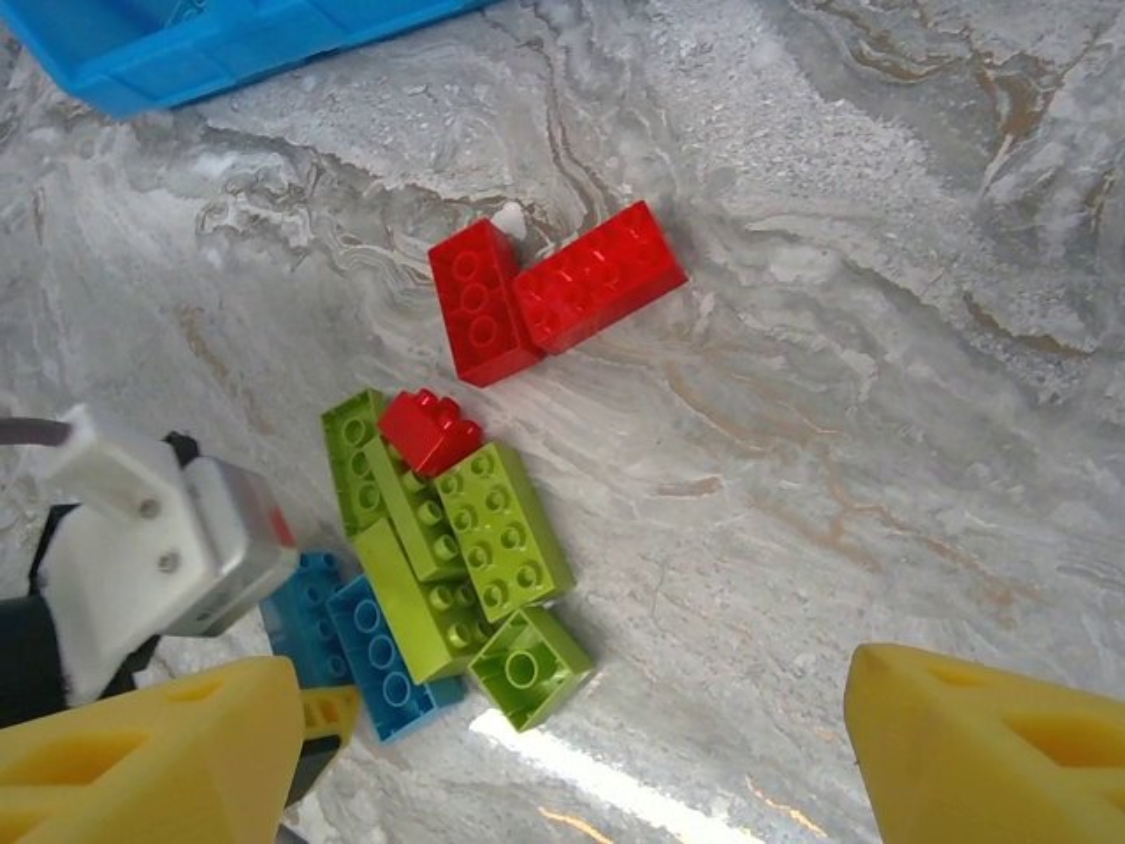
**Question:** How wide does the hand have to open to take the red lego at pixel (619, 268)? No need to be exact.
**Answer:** I'd say 34 millimeters.

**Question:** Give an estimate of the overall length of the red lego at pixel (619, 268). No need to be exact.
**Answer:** Estimated 62 millimeters.

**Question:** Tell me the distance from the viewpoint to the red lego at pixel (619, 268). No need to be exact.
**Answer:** Maybe 262 millimeters.

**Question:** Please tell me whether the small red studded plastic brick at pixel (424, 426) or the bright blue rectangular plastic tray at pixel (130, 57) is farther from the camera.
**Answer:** The bright blue rectangular plastic tray is more distant.

